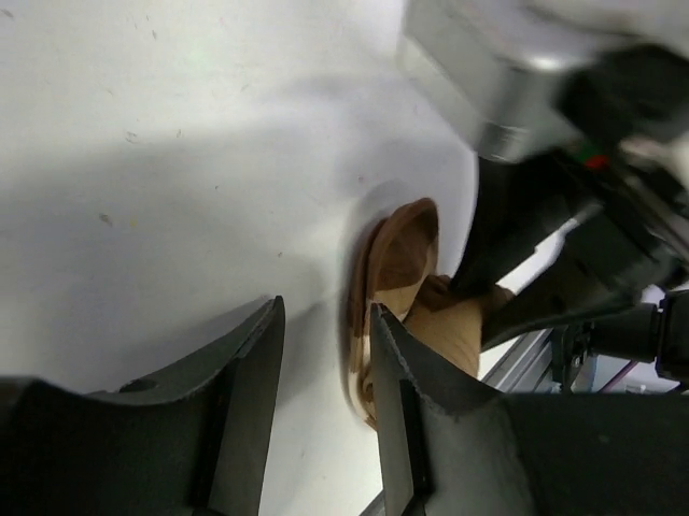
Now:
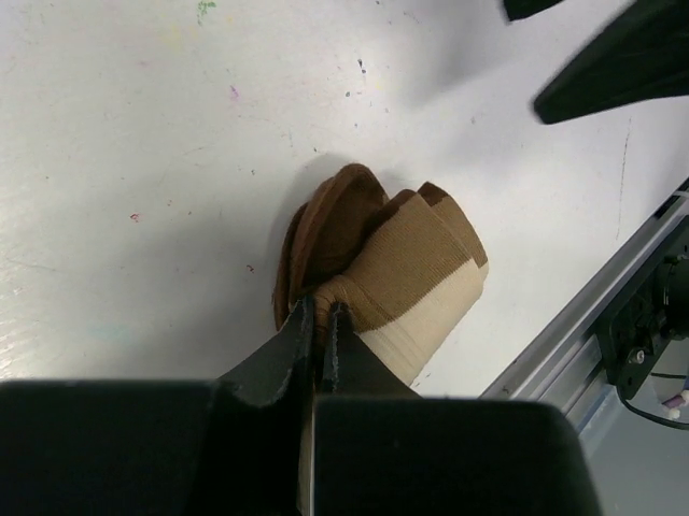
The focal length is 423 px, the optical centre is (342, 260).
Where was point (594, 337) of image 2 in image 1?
[549, 345]
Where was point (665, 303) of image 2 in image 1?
[592, 327]
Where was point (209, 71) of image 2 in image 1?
[405, 91]
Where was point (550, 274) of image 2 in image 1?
hidden
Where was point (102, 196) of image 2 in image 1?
[348, 159]
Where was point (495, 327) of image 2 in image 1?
hidden
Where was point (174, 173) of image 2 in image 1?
[381, 155]
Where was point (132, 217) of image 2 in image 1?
[359, 178]
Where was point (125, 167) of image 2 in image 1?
[361, 142]
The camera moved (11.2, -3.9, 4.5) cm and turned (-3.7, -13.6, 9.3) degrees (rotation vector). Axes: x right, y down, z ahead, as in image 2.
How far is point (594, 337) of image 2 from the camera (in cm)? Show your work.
Same point in image 1: (549, 345)
Lens distortion: small
With the camera's turn undone = (549, 345) rotated by (3.7, 13.6, -9.3) degrees = (701, 280)
Parallax in x = 701 − 594 = 107 px
Pixels from centre = 701 − 342 = 359 px
Depth = (focal length × move right − pixels from centre × move ahead) ÷ parallax = (423 × 11.2 − 359 × 4.5) ÷ 107 = (4737.6 − 1615.5) ÷ 107 = 3122.1 ÷ 107 = 29.2 cm
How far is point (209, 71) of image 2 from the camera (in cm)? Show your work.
Same point in image 1: (405, 91)
Lens distortion: small
With the camera's turn undone = (405, 91) rotated by (3.7, 13.6, -9.3) degrees = (483, 30)
Parallax in x = 483 − 209 = 274 px
Pixels from centre = 483 − 342 = 141 px
Depth = (focal length × move right − pixels from centre × move ahead) ÷ parallax = (423 × 11.2 − 141 × 4.5) ÷ 274 = (4737.6 − 634.5) ÷ 274 = 4103.1 ÷ 274 = 15.0 cm
